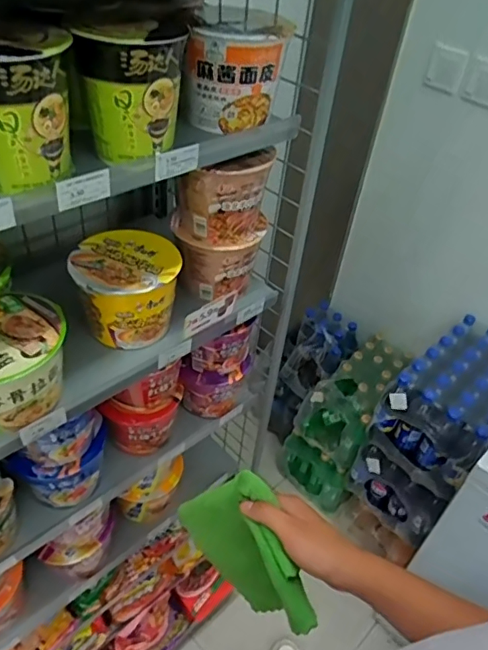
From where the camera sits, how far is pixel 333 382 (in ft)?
5.031

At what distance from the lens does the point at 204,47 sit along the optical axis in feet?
1.751

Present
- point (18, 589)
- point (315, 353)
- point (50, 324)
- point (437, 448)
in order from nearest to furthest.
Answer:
point (50, 324) < point (18, 589) < point (437, 448) < point (315, 353)

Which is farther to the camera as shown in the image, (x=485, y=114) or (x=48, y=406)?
(x=485, y=114)

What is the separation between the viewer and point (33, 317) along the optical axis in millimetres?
566

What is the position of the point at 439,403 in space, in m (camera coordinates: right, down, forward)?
(0.442, 0.179, 1.176)

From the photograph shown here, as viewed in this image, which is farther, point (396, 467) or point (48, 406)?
point (396, 467)

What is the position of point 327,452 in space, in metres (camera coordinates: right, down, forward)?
(0.260, 0.399, 1.624)

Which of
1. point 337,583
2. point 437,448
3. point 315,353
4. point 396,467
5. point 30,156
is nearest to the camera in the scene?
point 30,156

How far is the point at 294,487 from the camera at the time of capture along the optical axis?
179.0cm

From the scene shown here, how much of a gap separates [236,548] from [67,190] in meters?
0.416

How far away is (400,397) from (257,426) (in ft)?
1.257

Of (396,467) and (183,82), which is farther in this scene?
(396,467)

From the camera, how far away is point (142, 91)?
45.7 centimetres

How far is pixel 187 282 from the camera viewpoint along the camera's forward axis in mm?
758

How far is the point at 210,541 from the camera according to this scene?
0.583m

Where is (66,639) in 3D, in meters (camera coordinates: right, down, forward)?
(-0.346, 0.614, 1.011)

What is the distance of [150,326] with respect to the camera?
2.165 feet

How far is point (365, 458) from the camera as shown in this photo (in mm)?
1420

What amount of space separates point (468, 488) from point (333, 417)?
2.031 feet

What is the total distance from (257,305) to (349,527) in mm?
1157

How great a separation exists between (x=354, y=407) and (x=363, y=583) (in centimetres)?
100.9

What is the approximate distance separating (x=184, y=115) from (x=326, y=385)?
1.072 meters
